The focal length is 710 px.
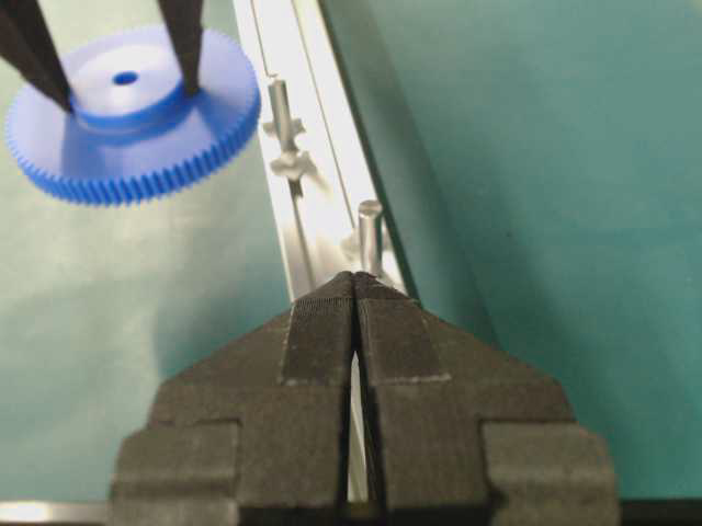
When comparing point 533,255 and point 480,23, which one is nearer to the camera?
point 533,255

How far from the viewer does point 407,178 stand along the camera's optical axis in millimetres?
443

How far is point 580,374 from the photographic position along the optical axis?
0.357 meters

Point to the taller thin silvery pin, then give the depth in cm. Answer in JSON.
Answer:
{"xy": [280, 110], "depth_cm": 40.5}

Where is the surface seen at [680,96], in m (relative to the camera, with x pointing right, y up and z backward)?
(0.221, 0.117, -0.471)

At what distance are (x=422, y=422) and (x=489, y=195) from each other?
14.20 inches

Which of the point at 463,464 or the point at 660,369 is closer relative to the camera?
the point at 463,464

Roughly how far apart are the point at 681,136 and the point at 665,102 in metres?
0.032

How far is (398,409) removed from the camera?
0.091m

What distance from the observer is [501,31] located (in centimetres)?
52.4

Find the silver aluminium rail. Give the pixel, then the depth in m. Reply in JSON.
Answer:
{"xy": [317, 144], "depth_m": 0.442}

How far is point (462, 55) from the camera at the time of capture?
511 millimetres

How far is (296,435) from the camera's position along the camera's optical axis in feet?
0.282

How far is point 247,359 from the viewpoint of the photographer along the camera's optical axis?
104mm

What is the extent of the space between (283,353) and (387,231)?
302mm

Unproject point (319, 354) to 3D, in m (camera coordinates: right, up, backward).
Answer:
(-0.004, -0.012, -0.108)

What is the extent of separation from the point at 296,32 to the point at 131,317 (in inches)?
9.73

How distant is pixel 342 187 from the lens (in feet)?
1.379

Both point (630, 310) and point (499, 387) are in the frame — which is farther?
point (630, 310)
